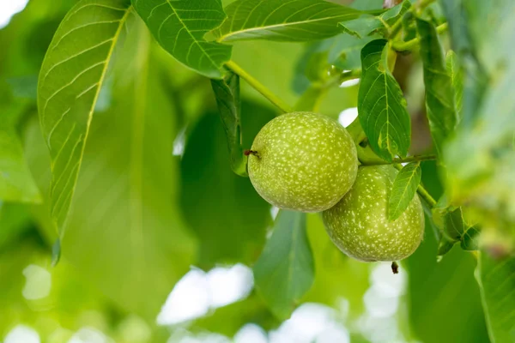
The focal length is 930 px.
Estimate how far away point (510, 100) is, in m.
0.253
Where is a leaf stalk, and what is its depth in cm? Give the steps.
Location: (259, 87)
Endpoints: (227, 62), (292, 111)
Span in pixels = sqrt((292 - 227)^2 + (111 - 62)^2) = 81 px
Actual span ≈ 3.5 cm
Distance = focal length * actual span / span in pixels = 930 * 3.5 / 81 = 40.2 cm
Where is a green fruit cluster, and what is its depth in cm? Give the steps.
Location: (333, 186)
Endpoints: (261, 129), (414, 249)
Span in pixels = sqrt((414 - 261)^2 + (249 - 129)^2) = 194 px
Actual span ≈ 7.7 cm
Distance = focal length * actual span / span in pixels = 930 * 7.7 / 194 = 36.9 cm
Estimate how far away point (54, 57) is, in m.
0.386
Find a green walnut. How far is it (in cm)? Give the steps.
Location: (302, 162)
Endpoints: (248, 162), (357, 161)
Span in pixels = sqrt((357 - 248)^2 + (162 - 161)^2) = 109 px
Actual span ≈ 4.3 cm
Distance = focal length * actual span / span in pixels = 930 * 4.3 / 109 = 36.7 cm
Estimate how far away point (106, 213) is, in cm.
57.2
